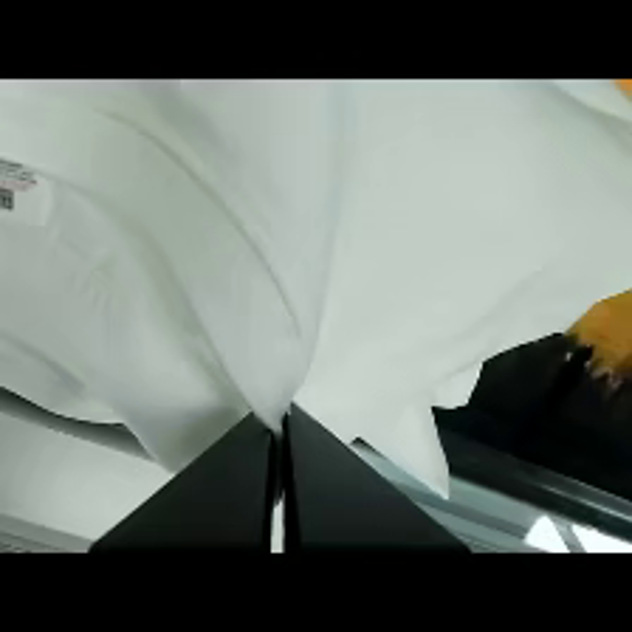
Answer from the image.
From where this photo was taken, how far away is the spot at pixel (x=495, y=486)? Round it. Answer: 35 cm
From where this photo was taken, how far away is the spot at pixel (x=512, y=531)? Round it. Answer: 37 cm
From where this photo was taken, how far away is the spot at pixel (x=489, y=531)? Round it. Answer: 37 cm
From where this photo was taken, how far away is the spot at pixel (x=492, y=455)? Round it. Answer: 35 cm
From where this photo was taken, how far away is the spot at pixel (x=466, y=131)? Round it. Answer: 25 cm
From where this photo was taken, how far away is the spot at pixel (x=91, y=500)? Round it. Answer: 33 cm
